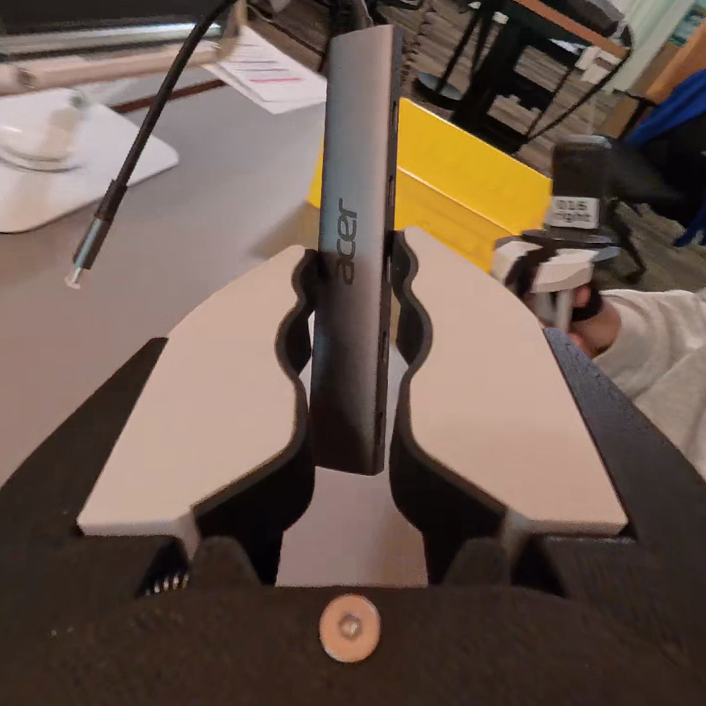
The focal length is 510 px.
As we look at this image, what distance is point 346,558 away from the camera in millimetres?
349

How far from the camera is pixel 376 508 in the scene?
379mm

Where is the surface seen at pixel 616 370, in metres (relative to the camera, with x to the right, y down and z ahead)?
(0.248, 0.012, 0.481)

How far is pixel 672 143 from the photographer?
2.355 meters

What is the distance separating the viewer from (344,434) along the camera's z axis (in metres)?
0.138

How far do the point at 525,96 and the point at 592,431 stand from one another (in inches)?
123.76

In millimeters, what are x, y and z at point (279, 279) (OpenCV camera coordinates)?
(-16, -17, 109)

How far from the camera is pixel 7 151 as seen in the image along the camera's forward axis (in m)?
0.441

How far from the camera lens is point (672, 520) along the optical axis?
0.066 meters

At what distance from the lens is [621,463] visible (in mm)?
72

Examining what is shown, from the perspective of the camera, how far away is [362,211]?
13.2 cm

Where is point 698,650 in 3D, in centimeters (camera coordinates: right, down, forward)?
(3.5, 2.9, 5.6)

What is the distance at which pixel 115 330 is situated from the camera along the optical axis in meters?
0.384
